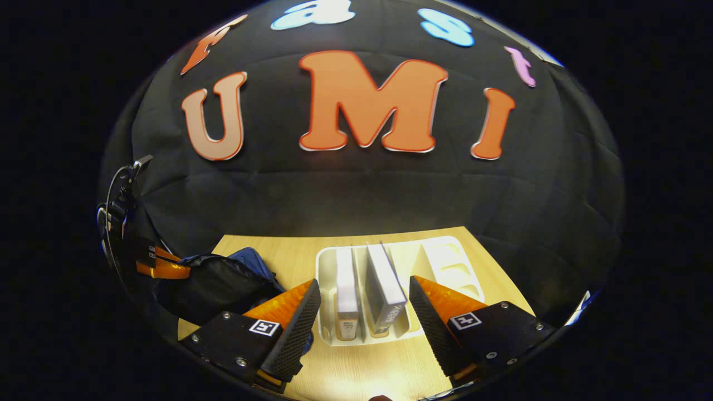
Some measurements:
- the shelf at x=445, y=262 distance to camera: 37.4 centimeters
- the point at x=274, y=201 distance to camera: 55.5 centimeters
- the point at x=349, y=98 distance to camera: 34.7 centimeters
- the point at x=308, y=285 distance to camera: 13.4 centimeters
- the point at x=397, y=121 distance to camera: 39.7 centimeters
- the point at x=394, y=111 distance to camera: 37.6 centimeters
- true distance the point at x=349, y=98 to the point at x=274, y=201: 42.5 centimeters
